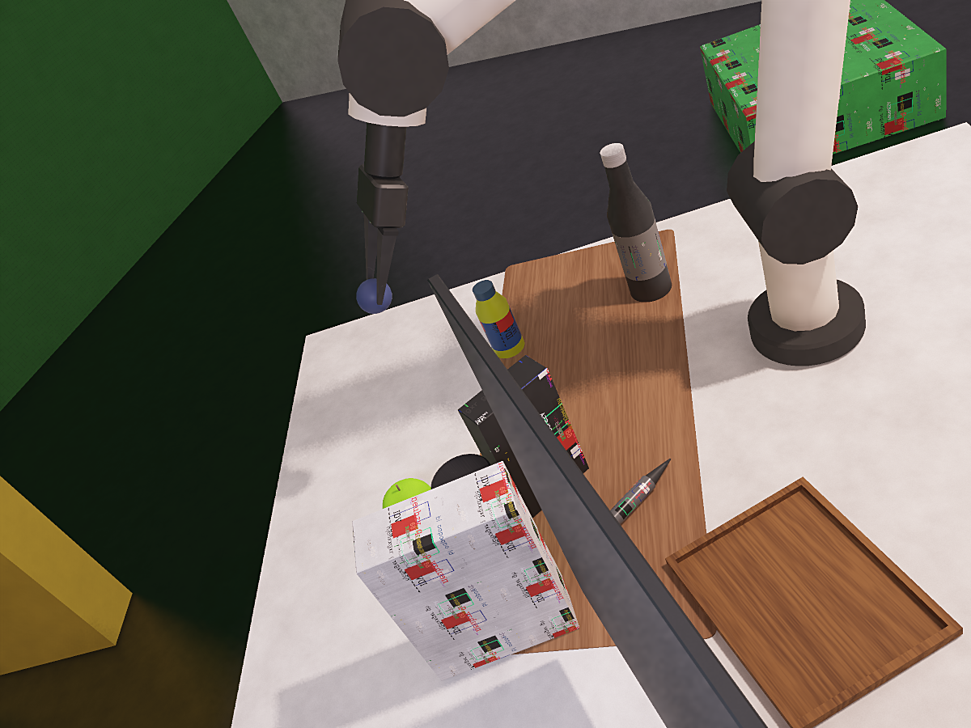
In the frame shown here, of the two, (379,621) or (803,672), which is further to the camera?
(379,621)

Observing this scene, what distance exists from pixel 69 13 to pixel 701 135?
8.749 feet

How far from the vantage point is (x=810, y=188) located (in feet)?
2.79

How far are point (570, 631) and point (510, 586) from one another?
109mm

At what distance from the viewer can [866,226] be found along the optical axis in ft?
3.75

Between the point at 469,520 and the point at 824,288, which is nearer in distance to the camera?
the point at 469,520

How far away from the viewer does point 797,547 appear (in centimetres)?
83.2

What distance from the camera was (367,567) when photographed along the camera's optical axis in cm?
73.8

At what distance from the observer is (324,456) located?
119.0cm

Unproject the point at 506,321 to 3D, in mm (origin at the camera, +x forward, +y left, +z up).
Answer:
(1167, -30, 59)

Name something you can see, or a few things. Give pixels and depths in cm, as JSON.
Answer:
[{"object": "bottle", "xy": [634, 230], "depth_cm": 110.5}, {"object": "box", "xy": [464, 572], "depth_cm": 76.5}]

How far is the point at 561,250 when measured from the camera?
269.8 cm

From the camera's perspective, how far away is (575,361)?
3.765 feet

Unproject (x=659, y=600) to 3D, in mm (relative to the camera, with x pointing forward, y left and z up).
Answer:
(323, -67, -91)

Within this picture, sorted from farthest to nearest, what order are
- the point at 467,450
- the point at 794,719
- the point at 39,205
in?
the point at 39,205
the point at 467,450
the point at 794,719

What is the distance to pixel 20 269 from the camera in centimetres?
331.4

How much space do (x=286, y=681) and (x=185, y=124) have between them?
12.152 ft

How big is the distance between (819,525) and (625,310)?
0.45m
